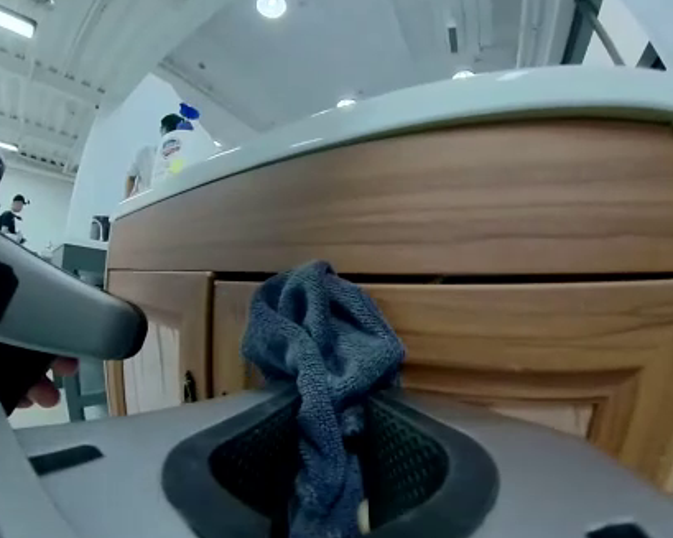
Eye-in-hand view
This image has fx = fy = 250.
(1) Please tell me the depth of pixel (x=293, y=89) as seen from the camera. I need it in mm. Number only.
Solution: 5165
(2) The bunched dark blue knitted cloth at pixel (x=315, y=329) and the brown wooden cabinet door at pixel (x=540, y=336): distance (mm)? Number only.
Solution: 92
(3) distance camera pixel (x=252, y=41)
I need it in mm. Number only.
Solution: 3862
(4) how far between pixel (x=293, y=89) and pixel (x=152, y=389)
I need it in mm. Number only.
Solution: 6704
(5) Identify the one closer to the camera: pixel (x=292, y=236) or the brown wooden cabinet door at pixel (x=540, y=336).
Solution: brown wooden cabinet door at pixel (x=540, y=336)
